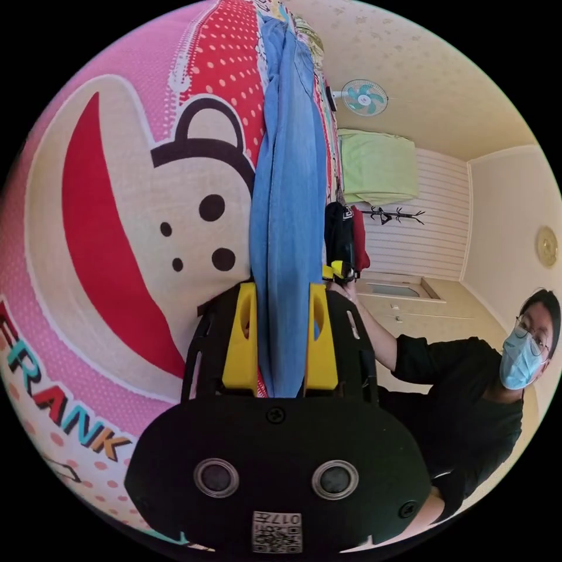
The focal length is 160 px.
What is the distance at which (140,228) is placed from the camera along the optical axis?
61 mm
